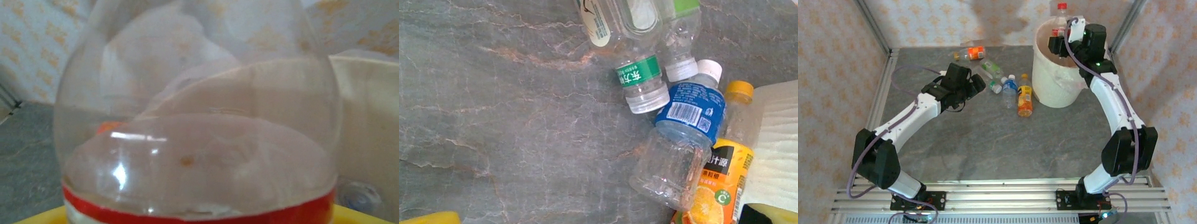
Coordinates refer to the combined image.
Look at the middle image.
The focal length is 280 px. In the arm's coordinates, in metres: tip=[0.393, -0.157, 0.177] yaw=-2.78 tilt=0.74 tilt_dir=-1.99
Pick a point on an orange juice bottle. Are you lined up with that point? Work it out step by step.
Orange juice bottle: at (713, 206)
Where the gripper would land, going straight down: (494, 166)
Error right in the picture ≈ 0.199 m
Error up in the picture ≈ -0.052 m
Picture right, in the arm's axes = (cos(yaw), sin(yaw)) = (cos(-2.78), sin(-2.78)) = (-0.935, -0.354)
Picture up, in the arm's axes = (-sin(yaw), cos(yaw)) = (0.354, -0.935)
Move = error right × picture right + error up × picture up = 0.199 × (-0.935, -0.354) + (-0.052) × (0.354, -0.935) = (-0.204, -0.022) m
New position = tip + move = (0.393, -0.157) + (-0.204, -0.022) = (0.189, -0.179) m
Distance to move = √((-0.204)² + (-0.022)²) = 0.205 m
Lined up (within 0.02 m)? 0.205 ≥ 0.02, so no
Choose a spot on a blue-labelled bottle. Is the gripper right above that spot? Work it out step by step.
Blue-labelled bottle: at (681, 141)
Where the gripper would land, going straight down: (494, 166)
Error right in the picture ≈ 0.156 m
Error up in the picture ≈ 0.016 m
Picture right, in the arm's axes = (cos(yaw), sin(yaw)) = (cos(-2.78), sin(-2.78)) = (-0.935, -0.354)
Picture up, in the arm's axes = (-sin(yaw), cos(yaw)) = (0.354, -0.935)
Move = error right × picture right + error up × picture up = 0.156 × (-0.935, -0.354) + 0.016 × (0.354, -0.935) = (-0.140, -0.070) m
New position = tip + move = (0.393, -0.157) + (-0.140, -0.070) = (0.253, -0.227) m
Distance to move = √((-0.140)² + (-0.070)²) = 0.157 m
Lined up (within 0.02 m)? 0.157 ≥ 0.02, so no
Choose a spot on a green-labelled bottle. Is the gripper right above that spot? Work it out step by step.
Green-labelled bottle: at (640, 74)
Where the gripper would land, going straight down: (494, 166)
Error right in the picture ≈ 0.117 m
Error up in the picture ≈ 0.078 m
Picture right, in the arm's axes = (cos(yaw), sin(yaw)) = (cos(-2.78), sin(-2.78)) = (-0.935, -0.354)
Picture up, in the arm's axes = (-sin(yaw), cos(yaw)) = (0.354, -0.935)
Move = error right × picture right + error up × picture up = 0.117 × (-0.935, -0.354) + 0.078 × (0.354, -0.935) = (-0.082, -0.114) m
New position = tip + move = (0.393, -0.157) + (-0.082, -0.114) = (0.311, -0.271) m
Distance to move = √((-0.082)² + (-0.114)²) = 0.140 m
Lined up (within 0.02 m)? 0.140 ≥ 0.02, so no
